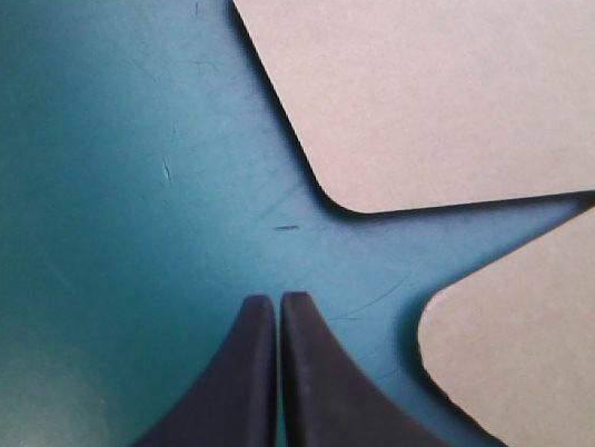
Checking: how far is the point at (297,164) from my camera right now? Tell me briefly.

Looks like 21.4 centimetres.

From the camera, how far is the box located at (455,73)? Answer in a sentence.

I'd estimate 22.3 centimetres.

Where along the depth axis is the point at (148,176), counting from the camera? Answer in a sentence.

It's roughly 21.0 centimetres from the lens.

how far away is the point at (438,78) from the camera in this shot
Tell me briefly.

Roughly 22.2 centimetres.

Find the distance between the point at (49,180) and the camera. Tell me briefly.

Estimated at 20.8 centimetres.

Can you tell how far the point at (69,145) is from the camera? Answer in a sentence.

I'd say 21.0 centimetres.

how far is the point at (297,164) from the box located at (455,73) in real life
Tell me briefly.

Estimated: 7.4 centimetres.

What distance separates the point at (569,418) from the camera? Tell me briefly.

Around 20.3 centimetres.

